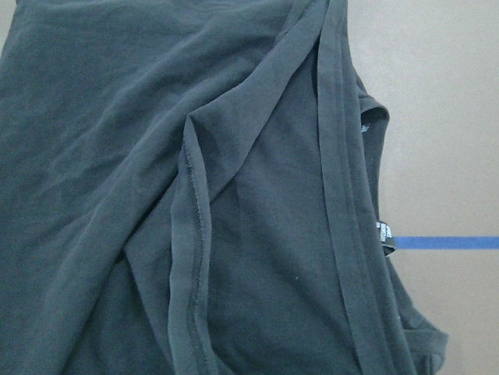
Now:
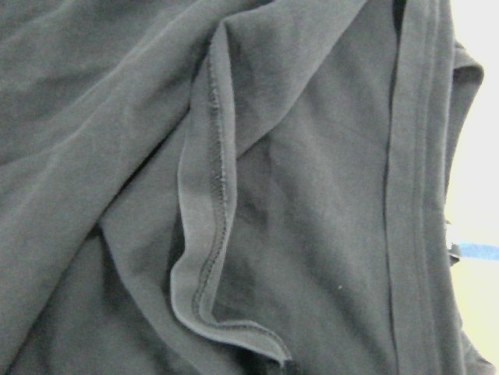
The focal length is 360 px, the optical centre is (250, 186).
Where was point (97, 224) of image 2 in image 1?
[122, 250]
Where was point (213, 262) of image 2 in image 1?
[199, 269]
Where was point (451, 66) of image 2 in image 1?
[357, 111]
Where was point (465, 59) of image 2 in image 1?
[370, 104]
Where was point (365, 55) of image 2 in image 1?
[296, 116]
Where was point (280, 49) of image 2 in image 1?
[231, 123]
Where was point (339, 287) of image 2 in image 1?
[296, 278]
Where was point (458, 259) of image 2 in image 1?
[393, 249]
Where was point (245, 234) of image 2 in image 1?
[223, 248]
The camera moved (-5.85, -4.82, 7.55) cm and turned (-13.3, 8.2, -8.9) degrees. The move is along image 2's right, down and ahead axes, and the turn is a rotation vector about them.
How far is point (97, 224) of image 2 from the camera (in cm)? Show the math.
Same point in image 1: (122, 250)
Lens distortion: small
With the camera's turn undone = (122, 250) rotated by (13.3, -8.2, 8.9) degrees = (59, 141)
Parallax in y = 141 − 224 = -83 px
Pixels from centre = 141 − 186 = -45 px
Depth = (focal length × move down − pixels from centre × move ahead) ÷ parallax = (360 × (-4.82) − (-45) × 7.55) ÷ (-83) = (-1735.2 − (-339.75)) ÷ (-83) = -1395.45 ÷ (-83) = 16.8 cm
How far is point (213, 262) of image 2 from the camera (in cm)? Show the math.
Same point in image 1: (199, 269)
Lens distortion: small
With the camera's turn undone = (199, 269) rotated by (13.3, -8.2, 8.9) degrees = (141, 173)
Parallax in y = 173 − 262 = -89 px
Pixels from centre = 173 − 186 = -13 px
Depth = (focal length × move down − pixels from centre × move ahead) ÷ parallax = (360 × (-4.82) − (-13) × 7.55) ÷ (-89) = (-1735.2 − (-98.15)) ÷ (-89) = -1637.05 ÷ (-89) = 18.4 cm
